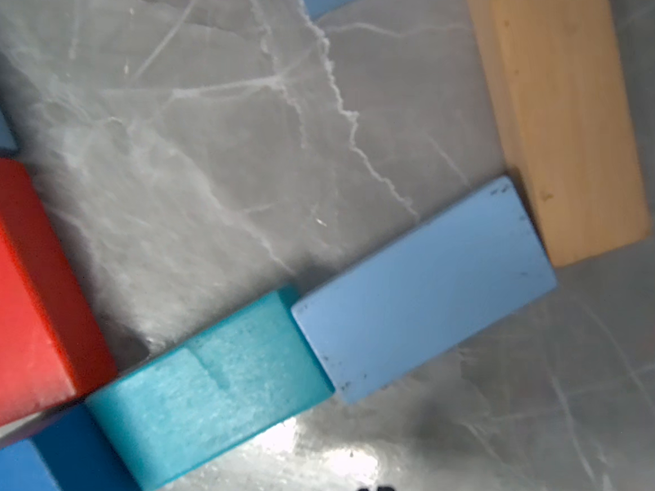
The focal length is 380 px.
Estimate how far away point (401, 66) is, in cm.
9.8
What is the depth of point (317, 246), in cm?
10.7
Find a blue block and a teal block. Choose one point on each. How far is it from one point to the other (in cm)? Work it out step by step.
Blue block: pixel (466, 268), depth: about 9.3 cm
Teal block: pixel (244, 376), depth: about 9.9 cm
Offset across the image: about 6.2 cm
Depth offset = 9.9 - 9.3 = 0.6 cm
Straight-line distance = sqrt(offset across the image^2 + depth offset^2) = sqrt(6.2^2 + 0.6^2) = 6.2 cm
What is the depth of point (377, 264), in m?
0.093
